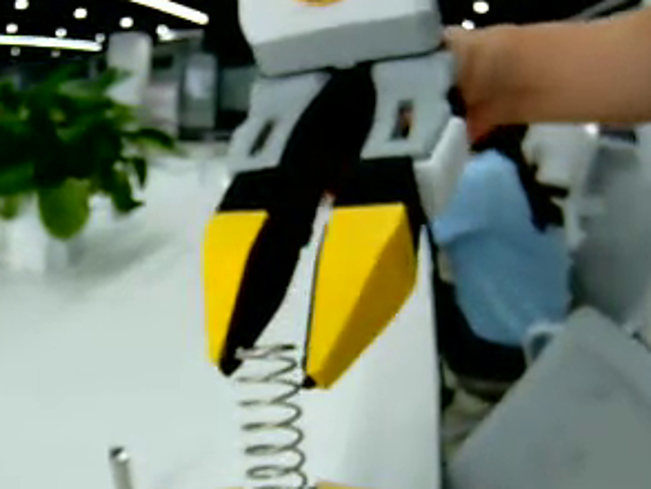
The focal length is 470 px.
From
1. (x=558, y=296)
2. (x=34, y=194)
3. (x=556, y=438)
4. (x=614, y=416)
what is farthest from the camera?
(x=558, y=296)

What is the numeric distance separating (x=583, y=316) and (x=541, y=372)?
0.047 m

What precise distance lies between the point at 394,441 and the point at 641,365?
204mm

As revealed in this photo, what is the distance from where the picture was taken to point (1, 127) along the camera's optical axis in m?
0.512

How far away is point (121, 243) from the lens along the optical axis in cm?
75.9

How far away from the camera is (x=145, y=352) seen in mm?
441

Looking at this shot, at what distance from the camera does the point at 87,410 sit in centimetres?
34.2

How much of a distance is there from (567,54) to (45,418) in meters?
0.458

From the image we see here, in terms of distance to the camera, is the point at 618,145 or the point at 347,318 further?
the point at 618,145

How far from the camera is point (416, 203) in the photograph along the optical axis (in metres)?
0.131

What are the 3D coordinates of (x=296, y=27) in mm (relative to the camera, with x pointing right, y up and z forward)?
(-9, 84, 170)

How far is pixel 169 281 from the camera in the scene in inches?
24.55

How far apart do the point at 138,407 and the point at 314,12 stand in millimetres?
334

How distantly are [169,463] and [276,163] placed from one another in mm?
254

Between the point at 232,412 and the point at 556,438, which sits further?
the point at 232,412

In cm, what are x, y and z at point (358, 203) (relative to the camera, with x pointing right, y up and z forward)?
(0.9, 1.1, 12.7)

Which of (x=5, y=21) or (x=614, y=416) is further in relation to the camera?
(x=5, y=21)

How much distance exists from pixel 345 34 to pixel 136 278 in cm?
54.2

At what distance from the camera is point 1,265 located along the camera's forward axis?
2.018 ft

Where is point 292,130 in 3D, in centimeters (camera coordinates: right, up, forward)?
(-1.1, 4.1, 16.6)

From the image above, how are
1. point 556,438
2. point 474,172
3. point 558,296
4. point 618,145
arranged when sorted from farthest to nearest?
point 618,145 > point 558,296 > point 474,172 > point 556,438

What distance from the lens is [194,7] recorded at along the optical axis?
17.990ft

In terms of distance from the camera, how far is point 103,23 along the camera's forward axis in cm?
527.3
